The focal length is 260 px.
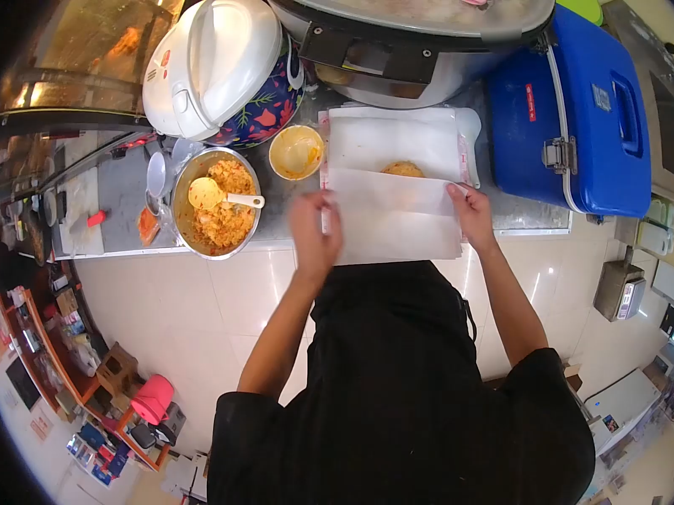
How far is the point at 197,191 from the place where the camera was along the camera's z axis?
19.07 inches

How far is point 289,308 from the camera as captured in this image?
0.387m

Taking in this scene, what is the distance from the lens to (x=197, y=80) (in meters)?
0.255

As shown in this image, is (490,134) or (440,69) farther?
(490,134)

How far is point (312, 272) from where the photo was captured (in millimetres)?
397

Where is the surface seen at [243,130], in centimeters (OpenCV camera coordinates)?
(-15.6, -19.5, 36.7)

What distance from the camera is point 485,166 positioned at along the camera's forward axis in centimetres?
46.0

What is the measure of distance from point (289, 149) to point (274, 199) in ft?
0.372

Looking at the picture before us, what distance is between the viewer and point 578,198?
20.8 centimetres

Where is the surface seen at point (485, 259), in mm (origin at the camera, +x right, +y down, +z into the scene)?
(262, 13, 405)

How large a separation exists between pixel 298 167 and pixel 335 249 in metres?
0.190

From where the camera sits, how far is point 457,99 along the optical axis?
426 millimetres

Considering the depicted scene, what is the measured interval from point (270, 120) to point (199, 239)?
280mm

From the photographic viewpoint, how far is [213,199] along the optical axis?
48.6 centimetres

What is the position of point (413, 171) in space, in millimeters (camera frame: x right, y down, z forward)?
(134, -144, 432)

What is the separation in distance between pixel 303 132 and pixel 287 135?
0.032 metres

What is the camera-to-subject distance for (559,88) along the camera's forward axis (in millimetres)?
184

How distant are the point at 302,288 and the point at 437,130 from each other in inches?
15.29

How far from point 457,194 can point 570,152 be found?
223 millimetres
